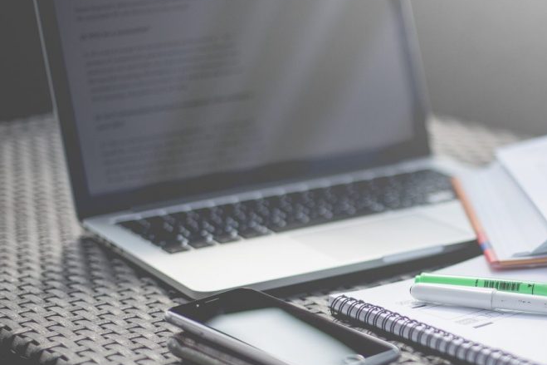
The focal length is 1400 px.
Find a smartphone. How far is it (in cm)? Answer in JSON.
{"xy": [284, 337], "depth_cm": 72.0}
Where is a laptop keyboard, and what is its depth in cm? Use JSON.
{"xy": [290, 211], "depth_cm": 92.9}
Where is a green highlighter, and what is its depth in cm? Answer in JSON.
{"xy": [529, 287], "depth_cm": 75.9}
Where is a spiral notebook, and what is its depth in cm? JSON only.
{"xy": [541, 332], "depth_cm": 72.6}
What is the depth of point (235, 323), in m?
0.734
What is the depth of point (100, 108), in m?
0.930
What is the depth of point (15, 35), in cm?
127.0
